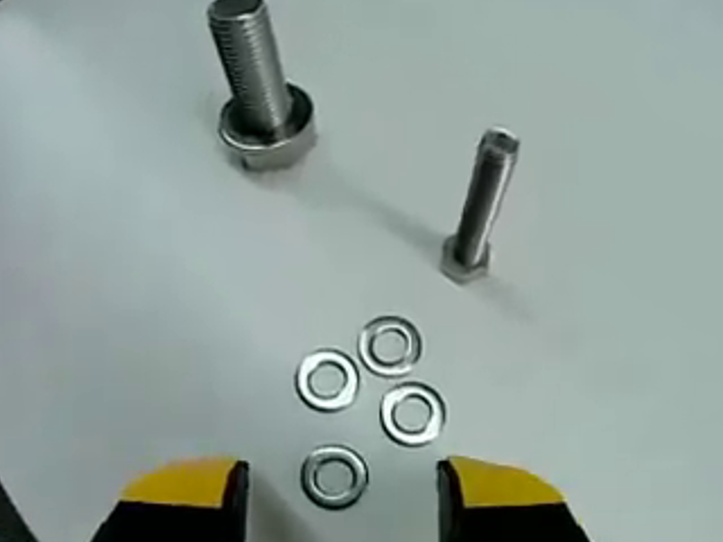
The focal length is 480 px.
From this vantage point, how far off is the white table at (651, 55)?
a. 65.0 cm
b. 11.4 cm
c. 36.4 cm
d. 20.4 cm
d
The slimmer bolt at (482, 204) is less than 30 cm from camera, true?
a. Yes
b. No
a
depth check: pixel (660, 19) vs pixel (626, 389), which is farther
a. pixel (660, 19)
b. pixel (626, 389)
a
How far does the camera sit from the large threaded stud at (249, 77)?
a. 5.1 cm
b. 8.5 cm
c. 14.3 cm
c
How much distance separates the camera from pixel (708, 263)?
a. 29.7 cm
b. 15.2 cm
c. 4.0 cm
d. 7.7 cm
b
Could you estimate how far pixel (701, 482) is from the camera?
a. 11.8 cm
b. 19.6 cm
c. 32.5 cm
a
